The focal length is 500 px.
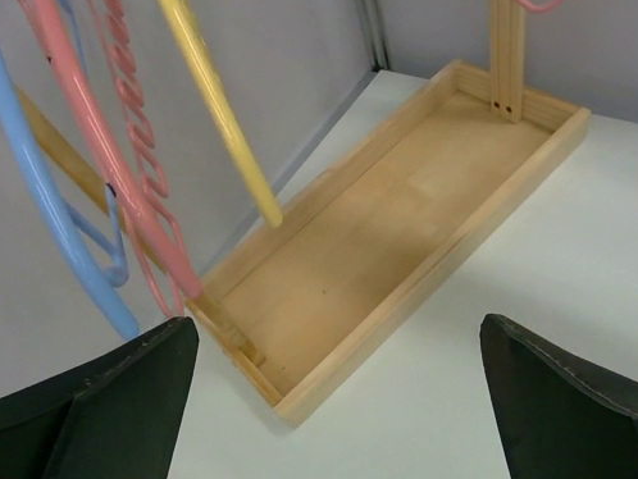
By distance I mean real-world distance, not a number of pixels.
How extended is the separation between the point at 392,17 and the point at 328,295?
0.52m

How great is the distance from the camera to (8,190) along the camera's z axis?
0.52 m

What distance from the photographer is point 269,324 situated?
67.2cm

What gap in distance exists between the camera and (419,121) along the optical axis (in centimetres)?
80.8

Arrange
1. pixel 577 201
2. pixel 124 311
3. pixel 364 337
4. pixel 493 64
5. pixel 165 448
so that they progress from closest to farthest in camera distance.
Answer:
pixel 165 448 < pixel 124 311 < pixel 364 337 < pixel 577 201 < pixel 493 64

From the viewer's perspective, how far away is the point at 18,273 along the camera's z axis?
0.56 meters

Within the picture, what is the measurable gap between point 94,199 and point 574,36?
0.66m

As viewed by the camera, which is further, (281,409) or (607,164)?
(607,164)

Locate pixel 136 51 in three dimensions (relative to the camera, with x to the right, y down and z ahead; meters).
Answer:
(-0.208, -0.214, 0.586)

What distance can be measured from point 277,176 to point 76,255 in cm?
63.0

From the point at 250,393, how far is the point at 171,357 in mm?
526

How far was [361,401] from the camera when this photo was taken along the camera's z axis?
0.58 m

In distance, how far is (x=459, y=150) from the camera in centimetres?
75.8

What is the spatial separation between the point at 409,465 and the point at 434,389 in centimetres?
8.9

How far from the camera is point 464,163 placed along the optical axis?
739 millimetres

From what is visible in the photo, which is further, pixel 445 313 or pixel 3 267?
pixel 445 313

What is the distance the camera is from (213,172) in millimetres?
741

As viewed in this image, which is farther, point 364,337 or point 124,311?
point 364,337

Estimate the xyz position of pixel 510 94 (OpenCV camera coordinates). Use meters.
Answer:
(0.280, -0.212, 0.730)

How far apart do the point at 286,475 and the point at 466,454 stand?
0.663 ft

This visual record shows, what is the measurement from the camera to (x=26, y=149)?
0.831 ft

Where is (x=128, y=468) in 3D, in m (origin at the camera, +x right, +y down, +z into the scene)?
(-0.040, 0.048, 0.103)

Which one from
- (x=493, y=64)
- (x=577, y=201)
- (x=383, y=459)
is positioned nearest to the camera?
(x=383, y=459)
